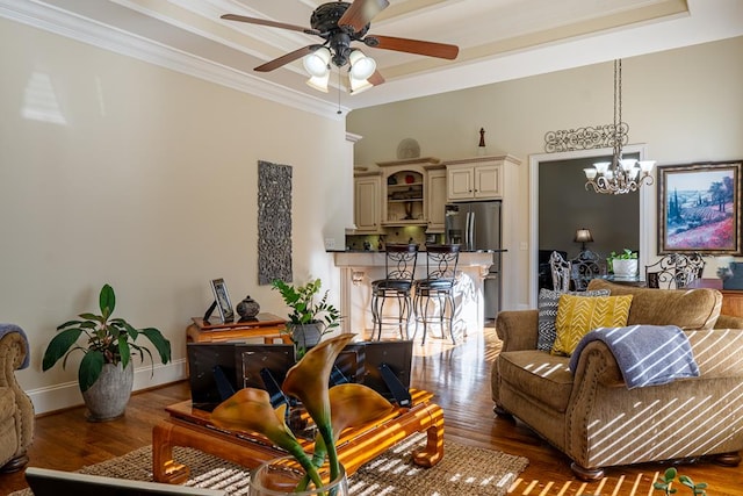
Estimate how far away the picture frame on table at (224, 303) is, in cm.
425.8
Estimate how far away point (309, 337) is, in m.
3.43
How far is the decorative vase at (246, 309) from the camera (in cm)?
428.1
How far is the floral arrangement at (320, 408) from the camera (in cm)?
73.1
